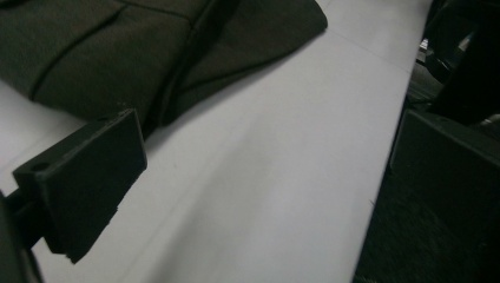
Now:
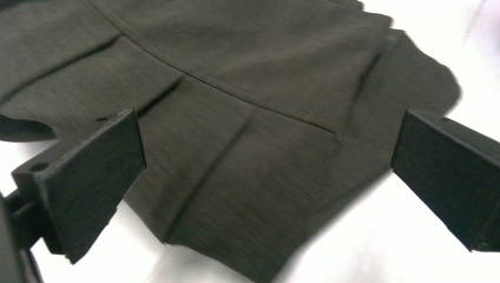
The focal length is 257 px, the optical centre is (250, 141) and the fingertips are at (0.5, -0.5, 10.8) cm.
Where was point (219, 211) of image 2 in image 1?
[83, 75]
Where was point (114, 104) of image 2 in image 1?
out of view
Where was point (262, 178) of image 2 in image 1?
[122, 48]
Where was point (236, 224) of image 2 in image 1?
[97, 83]
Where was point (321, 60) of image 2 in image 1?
out of view
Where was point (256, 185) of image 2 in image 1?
[116, 53]
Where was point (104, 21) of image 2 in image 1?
out of view
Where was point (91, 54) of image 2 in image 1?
out of view
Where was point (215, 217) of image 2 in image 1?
[78, 79]
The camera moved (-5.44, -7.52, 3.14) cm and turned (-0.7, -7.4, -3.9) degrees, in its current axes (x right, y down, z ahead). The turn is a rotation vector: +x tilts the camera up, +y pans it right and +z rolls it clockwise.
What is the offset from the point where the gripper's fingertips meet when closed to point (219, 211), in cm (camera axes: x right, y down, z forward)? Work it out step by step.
Same point in image 1: (83, 75)
Lens distortion: small
Without the rotation = (83, 75) rotated by (0.7, 7.4, 3.9) degrees = (131, 67)
Parallax in y = 67 - 211 = -144 px
Pixels from centre = 67 - 141 = -74 px
Depth = (focal length * move down - pixels from centre * move ahead) / parallax = (257 * (-7.52) - (-74) * 3.14) / (-144) = (-1932.64 - (-232.36)) / (-144) = -1700.28 / (-144) = 11.8 cm
Right of the camera = (x - centre x) * depth / focal length = (219 - 250) * 11.8 / 257 = -1.4 cm
Down from the camera = (y - centre y) * depth / focal length = (211 - 141) * 11.8 / 257 = 3.2 cm
From the fingertips = (right, down, depth) - fingertips = (-1.4, 3.2, 11.8) - (0.5, -0.5, 10.8) = (-1.9, 3.7, 1.0) cm
Between the fingers? no
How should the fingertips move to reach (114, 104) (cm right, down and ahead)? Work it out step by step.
Same point in image 1: out of view, so can't triangulate
Depth by eye ≈ 12.7 cm
Right of the camera = (x - centre x) * depth / focal length = (114 - 250) * 12.7 / 257 = -6.7 cm
Down from the camera = (y - centre y) * depth / focal length = (104 - 141) * 12.7 / 257 = -1.8 cm
From the fingertips = (right, down, depth) - fingertips = (-6.7, -1.8, 12.7) - (0.5, -0.5, 10.8) = (-7.2, -1.3, 1.9) cm
Between the fingers? no
